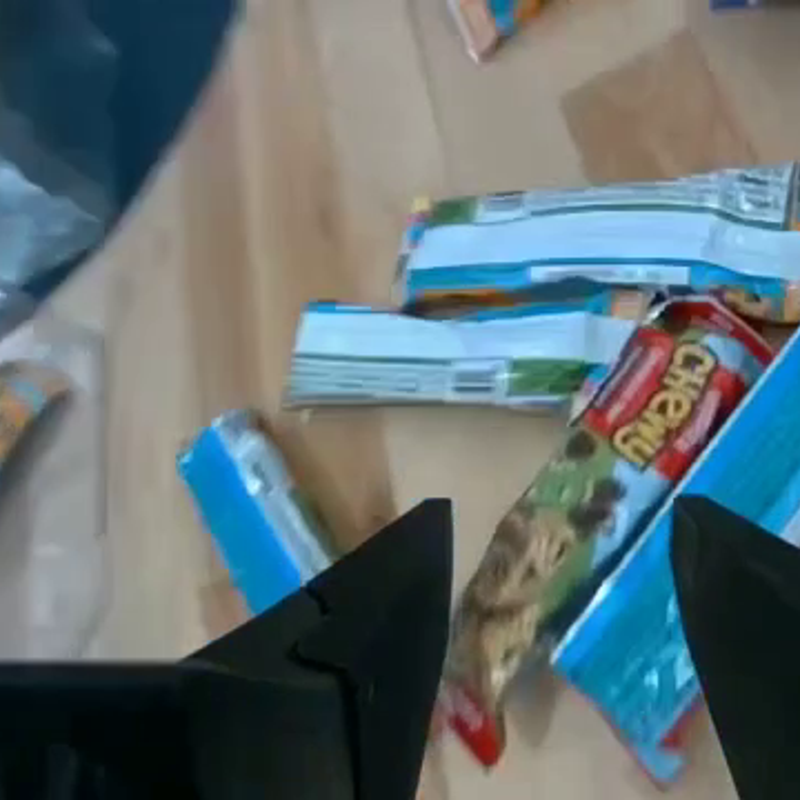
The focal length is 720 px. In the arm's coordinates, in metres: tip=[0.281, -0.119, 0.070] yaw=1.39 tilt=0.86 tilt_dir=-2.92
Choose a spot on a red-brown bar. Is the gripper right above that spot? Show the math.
Red-brown bar: at (596, 501)
Spot straight below the gripper: (660, 594)
Error right in the image ≈ -0.014 m
Error up in the image ≈ 0.024 m
Image right, in the arm's axes = (cos(yaw), sin(yaw)) = (cos(1.39), sin(1.39)) = (0.180, 0.984)
Image up, in the arm's axes = (-sin(yaw), cos(yaw)) = (-0.984, 0.180)
Move = error right * image right + error up * image up = -0.014 * (0.180, 0.984) + 0.024 * (-0.984, 0.180) = (-0.026, -0.009) m
Goal = tip + move = (0.281, -0.119) + (-0.026, -0.009) = (0.255, -0.128) m
Distance to move = sqrt((-0.026)^2 + (-0.009)^2) = 0.028 m
Lined up (within 0.02 m)? 0.028 >= 0.02, so no
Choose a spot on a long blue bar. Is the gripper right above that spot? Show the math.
Long blue bar: at (783, 501)
Spot straight below the gripper: (660, 594)
Error right in the image ≈ 0.028 m
Error up in the image ≈ 0.017 m
Image right, in the arm's axes = (cos(yaw), sin(yaw)) = (cos(1.39), sin(1.39)) = (0.180, 0.984)
Image up, in the arm's axes = (-sin(yaw), cos(yaw)) = (-0.984, 0.180)
Move = error right * image right + error up * image up = 0.028 * (0.180, 0.984) + 0.017 * (-0.984, 0.180) = (-0.012, 0.031) m
Goal = tip + move = (0.281, -0.119) + (-0.012, 0.031) = (0.269, -0.088) m
Distance to move = sqrt((-0.012)^2 + 0.031^2) = 0.033 m
Lined up (within 0.02 m)? 0.033 >= 0.02, so no
